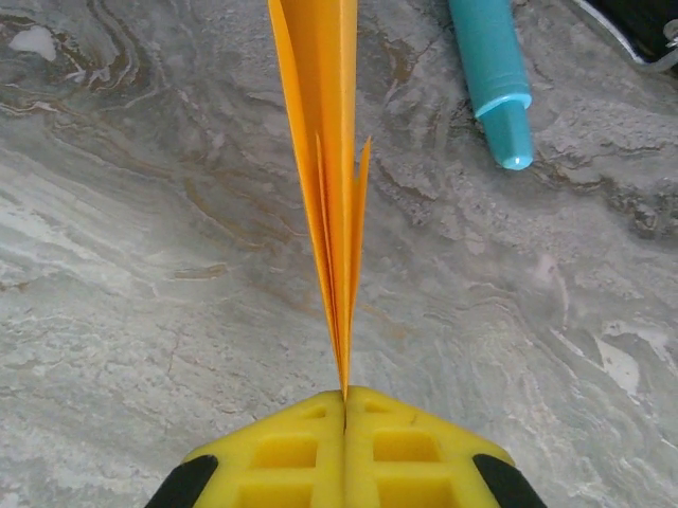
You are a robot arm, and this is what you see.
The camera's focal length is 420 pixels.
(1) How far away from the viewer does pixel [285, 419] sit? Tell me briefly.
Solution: Pixel [285, 419] has a depth from the camera of 3.0 in.
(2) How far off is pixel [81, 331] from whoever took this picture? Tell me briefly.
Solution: The distance between the lens and pixel [81, 331] is 7.3 in.
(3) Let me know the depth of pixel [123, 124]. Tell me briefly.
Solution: From the lens, pixel [123, 124] is about 8.3 in away.
